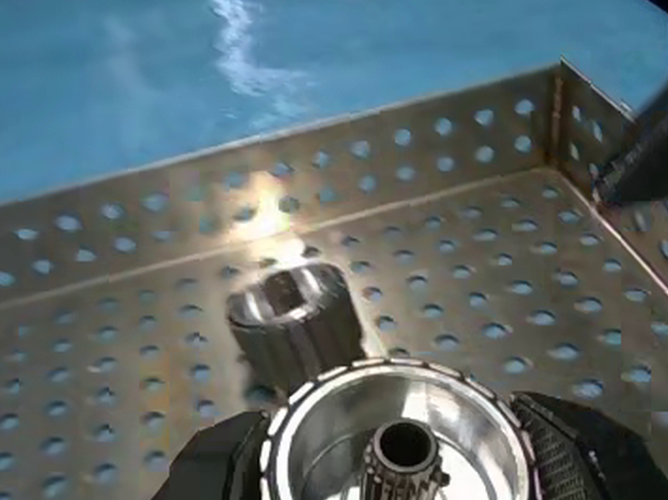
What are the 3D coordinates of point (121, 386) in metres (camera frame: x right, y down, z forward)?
(-0.065, 0.042, 0.222)

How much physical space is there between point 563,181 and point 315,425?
0.202 m

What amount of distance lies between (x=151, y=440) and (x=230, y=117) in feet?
0.616

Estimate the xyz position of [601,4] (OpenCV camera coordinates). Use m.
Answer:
(0.140, -0.128, 0.403)

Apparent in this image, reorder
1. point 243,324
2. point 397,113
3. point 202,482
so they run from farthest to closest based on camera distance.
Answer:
point 397,113
point 243,324
point 202,482

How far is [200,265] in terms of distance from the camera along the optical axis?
0.869 ft

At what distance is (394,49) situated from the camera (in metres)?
0.387

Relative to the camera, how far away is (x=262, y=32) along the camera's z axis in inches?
16.71

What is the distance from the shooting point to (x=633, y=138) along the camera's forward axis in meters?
0.151

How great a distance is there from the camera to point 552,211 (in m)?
0.262

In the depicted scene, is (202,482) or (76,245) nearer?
(202,482)

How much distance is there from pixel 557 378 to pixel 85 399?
14.0 centimetres

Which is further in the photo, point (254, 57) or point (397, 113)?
point (254, 57)

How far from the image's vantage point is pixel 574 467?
80 millimetres

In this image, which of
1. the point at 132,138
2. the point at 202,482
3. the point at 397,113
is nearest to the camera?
the point at 202,482

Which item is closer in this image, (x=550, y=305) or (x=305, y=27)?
(x=550, y=305)

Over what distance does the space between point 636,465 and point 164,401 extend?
163 mm

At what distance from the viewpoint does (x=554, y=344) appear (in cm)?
21.6

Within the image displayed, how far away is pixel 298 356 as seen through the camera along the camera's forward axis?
8.11 inches

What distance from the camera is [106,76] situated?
16.13 inches

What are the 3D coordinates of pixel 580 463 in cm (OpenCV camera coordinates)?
(2.7, 2.4, 8.0)

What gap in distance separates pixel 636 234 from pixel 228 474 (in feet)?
0.619

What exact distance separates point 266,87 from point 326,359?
7.93 inches
